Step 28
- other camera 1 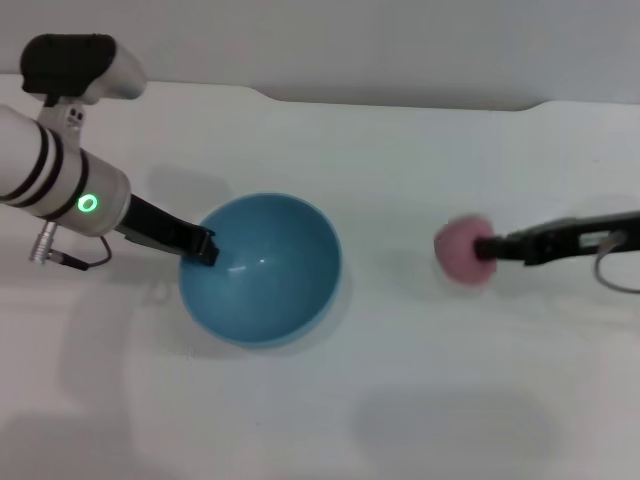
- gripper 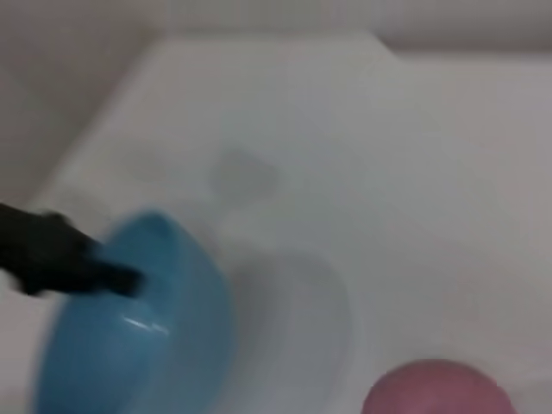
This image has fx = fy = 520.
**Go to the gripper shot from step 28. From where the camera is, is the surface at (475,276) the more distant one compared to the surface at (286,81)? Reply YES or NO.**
NO

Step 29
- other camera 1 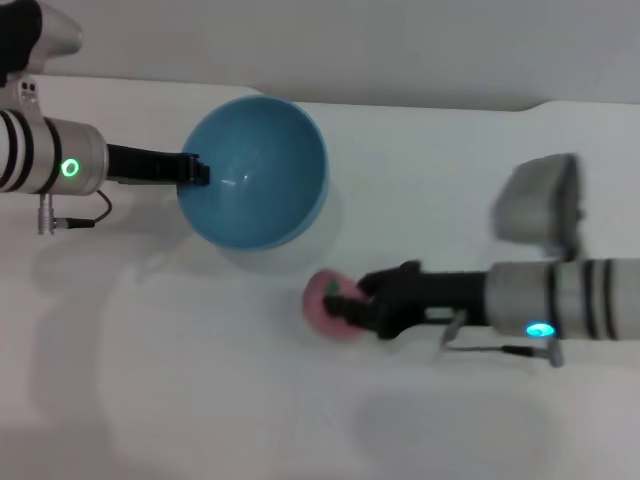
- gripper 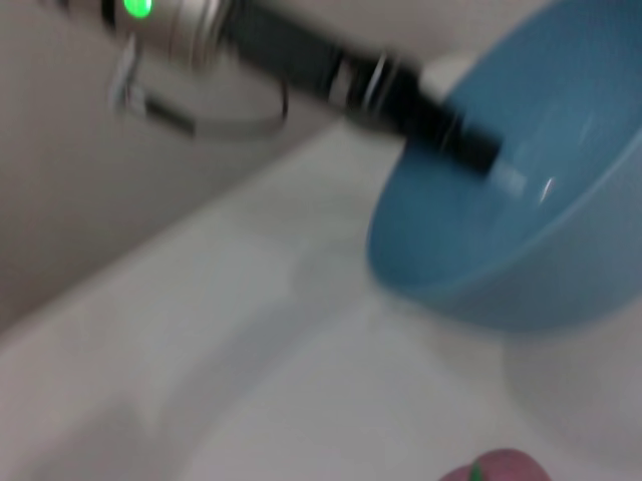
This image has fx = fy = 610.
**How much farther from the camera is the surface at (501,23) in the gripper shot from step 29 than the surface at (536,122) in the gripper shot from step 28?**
20.1 cm

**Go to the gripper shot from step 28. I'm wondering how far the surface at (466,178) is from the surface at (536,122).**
approx. 7.2 cm

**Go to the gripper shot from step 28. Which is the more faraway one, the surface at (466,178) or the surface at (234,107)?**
the surface at (234,107)

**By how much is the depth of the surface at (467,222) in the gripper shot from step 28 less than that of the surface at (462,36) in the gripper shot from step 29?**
28.1 cm

